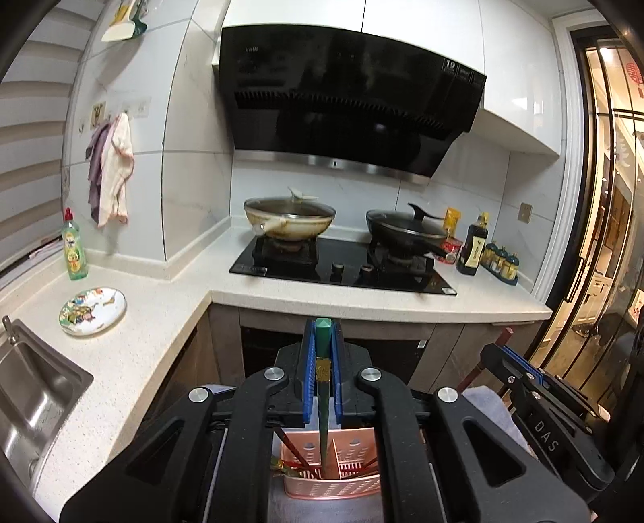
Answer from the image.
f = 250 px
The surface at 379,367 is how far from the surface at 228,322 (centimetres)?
50.6 cm
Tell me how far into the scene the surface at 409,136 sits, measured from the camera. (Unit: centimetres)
86.3 cm
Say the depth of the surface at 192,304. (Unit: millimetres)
535 mm
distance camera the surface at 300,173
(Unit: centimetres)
106.7 cm
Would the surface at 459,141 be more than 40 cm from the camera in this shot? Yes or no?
yes
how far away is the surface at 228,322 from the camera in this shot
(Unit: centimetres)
67.0 cm
